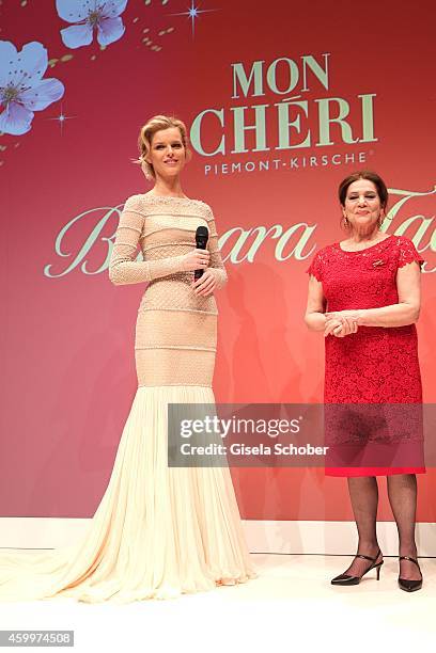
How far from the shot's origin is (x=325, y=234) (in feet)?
12.8

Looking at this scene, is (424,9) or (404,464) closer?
(404,464)

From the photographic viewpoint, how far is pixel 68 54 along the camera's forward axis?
167 inches

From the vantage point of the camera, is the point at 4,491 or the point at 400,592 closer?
the point at 400,592

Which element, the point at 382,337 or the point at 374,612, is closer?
the point at 374,612

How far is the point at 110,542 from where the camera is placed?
10.1ft

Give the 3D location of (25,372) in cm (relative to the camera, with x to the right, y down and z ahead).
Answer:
(-101, 24, 419)

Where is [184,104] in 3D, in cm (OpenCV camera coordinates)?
(-17, -114, 408)

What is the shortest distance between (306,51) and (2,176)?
172 cm

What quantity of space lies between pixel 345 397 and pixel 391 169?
1274mm

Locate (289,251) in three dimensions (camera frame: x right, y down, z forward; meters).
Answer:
(0.35, -0.37, 3.94)

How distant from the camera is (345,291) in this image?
319cm

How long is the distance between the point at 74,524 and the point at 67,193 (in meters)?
1.71

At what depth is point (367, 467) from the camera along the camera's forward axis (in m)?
3.10

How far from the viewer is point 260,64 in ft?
13.1

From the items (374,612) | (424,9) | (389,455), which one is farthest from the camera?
(424,9)

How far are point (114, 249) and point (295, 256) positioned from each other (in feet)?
3.49

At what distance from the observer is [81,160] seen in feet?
13.8

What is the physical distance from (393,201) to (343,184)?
619 mm

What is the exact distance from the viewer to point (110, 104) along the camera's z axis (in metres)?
4.19

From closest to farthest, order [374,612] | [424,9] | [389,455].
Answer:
[374,612]
[389,455]
[424,9]

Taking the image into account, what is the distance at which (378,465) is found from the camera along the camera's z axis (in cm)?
308

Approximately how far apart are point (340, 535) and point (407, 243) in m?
1.45
